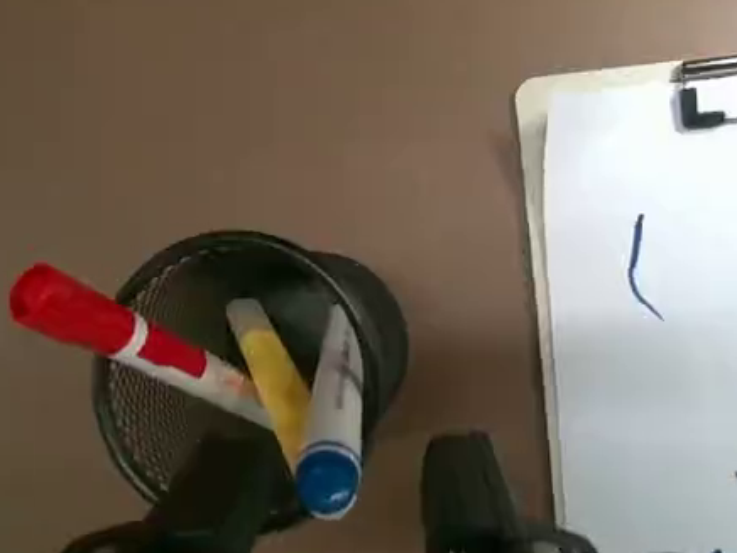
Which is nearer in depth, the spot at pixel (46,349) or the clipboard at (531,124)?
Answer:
The clipboard at (531,124)
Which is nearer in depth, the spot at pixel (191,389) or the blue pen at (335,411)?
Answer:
The blue pen at (335,411)
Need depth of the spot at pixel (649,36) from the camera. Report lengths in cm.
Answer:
About 26.2 centimeters
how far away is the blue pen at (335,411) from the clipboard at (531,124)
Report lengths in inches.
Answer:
About 6.1 inches
